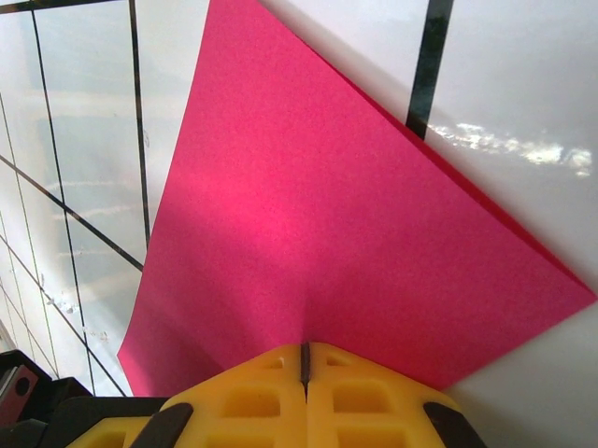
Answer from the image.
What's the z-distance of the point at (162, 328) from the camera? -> I'd say 153 millimetres.
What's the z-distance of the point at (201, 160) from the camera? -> I'd say 105 millimetres.
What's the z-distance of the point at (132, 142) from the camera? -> I'd say 135 millimetres.
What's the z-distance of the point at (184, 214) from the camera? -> I'd say 118 millimetres.
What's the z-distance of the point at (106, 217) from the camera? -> I'd say 168 millimetres.
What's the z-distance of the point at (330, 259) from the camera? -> I'd say 81 millimetres.
